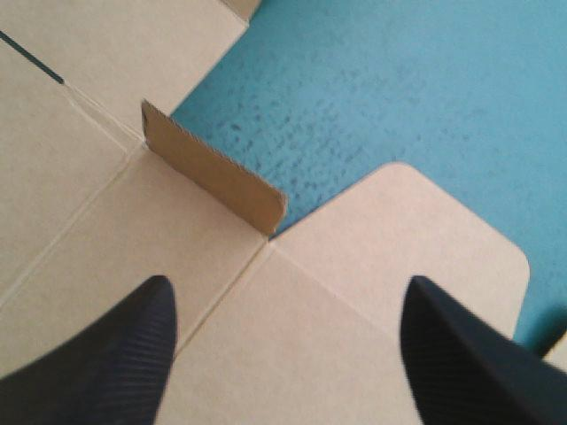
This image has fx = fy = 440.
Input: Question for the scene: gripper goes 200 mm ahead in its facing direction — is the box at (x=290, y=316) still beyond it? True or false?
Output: false
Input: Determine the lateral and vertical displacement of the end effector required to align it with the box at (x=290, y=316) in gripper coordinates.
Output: right: 3 mm, down: 100 mm
